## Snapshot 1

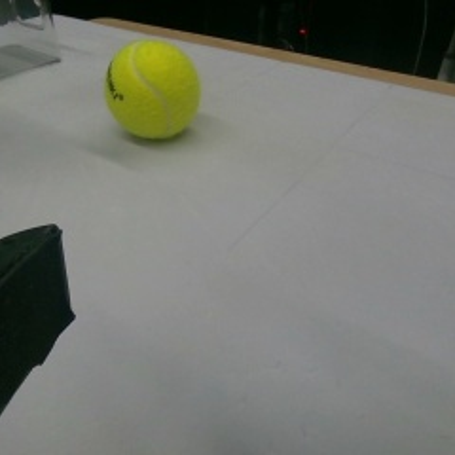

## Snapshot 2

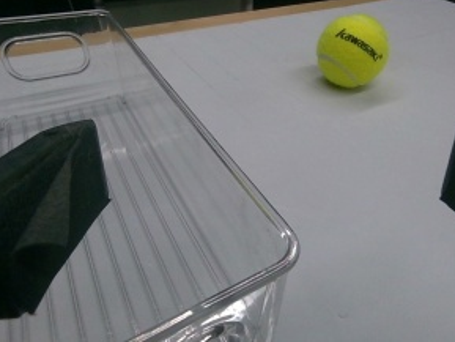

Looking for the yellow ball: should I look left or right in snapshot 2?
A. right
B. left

A.

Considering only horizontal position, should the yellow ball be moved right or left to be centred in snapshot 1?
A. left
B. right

B.

